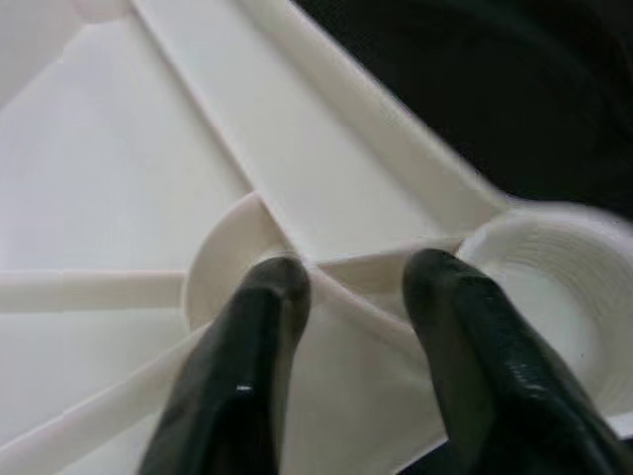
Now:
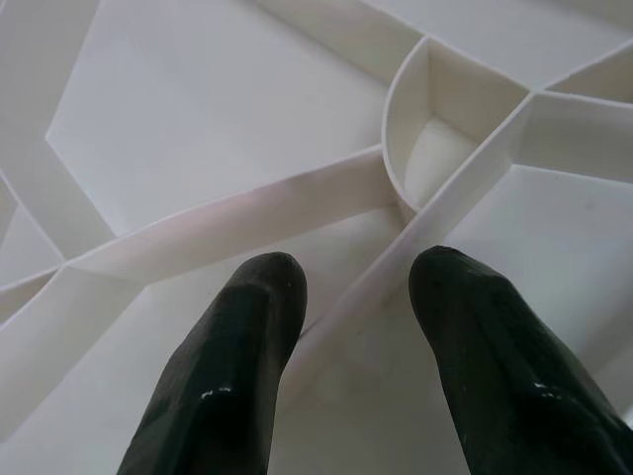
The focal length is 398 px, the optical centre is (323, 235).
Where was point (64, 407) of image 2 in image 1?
out of view
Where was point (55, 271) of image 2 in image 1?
out of view
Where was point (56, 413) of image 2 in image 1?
out of view
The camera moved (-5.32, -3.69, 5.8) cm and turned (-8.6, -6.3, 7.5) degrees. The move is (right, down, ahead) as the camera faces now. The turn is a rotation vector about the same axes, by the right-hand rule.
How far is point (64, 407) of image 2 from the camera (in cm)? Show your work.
In image 1: out of view, so can't triangulate
Depth ≈ 14.0 cm
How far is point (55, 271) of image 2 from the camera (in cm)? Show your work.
In image 1: out of view, so can't triangulate
Depth ≈ 12.7 cm
